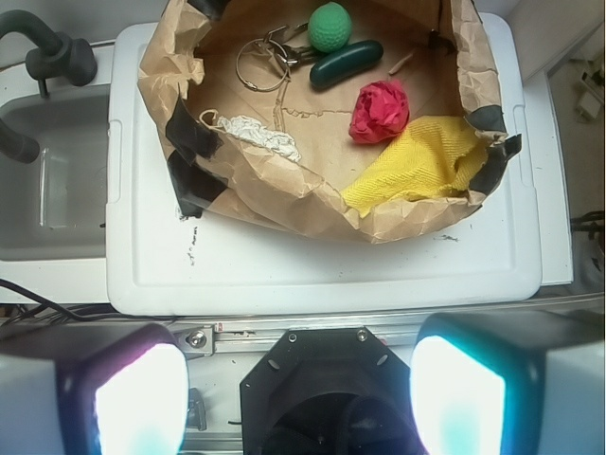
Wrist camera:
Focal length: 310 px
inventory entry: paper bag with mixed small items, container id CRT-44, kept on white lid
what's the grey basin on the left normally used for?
it's a sink, normally used for washing things.
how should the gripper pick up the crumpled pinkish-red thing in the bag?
pinch it gently from above
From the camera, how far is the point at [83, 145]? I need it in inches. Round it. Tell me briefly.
Estimated at 12 in.
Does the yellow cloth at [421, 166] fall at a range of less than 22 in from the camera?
yes
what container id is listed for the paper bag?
it's CRT-44
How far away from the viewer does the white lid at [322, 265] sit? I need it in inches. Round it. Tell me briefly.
11 in, roughly.
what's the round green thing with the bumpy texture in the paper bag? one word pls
ball
